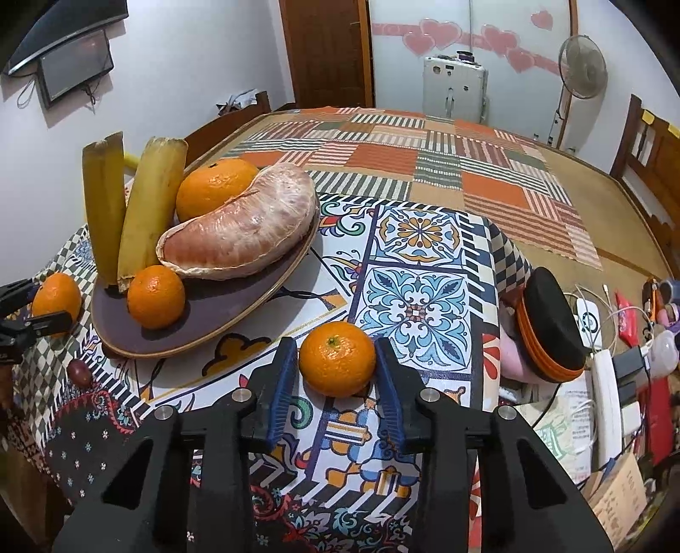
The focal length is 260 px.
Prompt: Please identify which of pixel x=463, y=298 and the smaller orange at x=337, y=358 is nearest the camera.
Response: smaller orange at x=337, y=358

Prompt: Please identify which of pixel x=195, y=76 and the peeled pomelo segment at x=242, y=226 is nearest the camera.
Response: peeled pomelo segment at x=242, y=226

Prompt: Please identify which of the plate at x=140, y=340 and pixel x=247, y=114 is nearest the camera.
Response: plate at x=140, y=340

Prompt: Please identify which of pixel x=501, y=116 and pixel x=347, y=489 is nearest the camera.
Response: pixel x=347, y=489

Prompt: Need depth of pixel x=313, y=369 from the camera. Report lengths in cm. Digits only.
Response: 10.1

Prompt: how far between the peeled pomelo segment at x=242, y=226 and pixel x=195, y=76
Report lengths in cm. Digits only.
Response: 191.8

